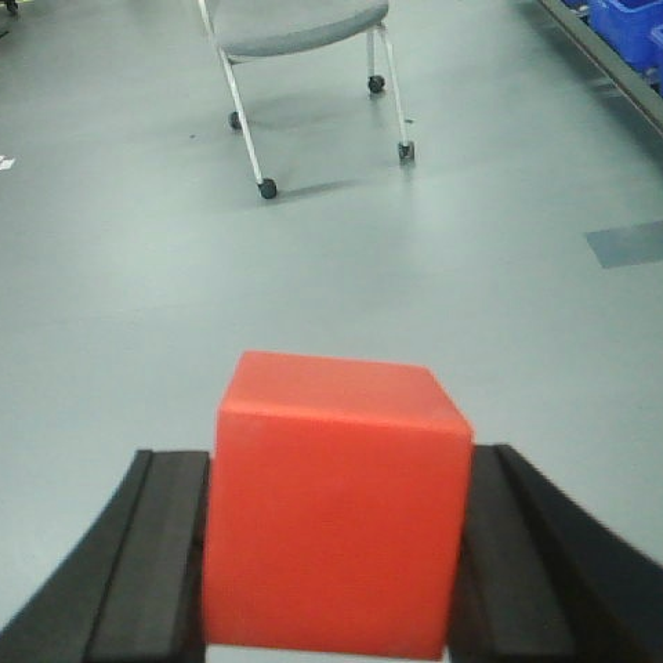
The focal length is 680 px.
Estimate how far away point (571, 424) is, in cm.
122.2
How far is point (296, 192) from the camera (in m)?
2.018
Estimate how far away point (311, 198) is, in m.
1.984
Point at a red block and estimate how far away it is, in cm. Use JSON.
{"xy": [341, 463], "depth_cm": 9.0}
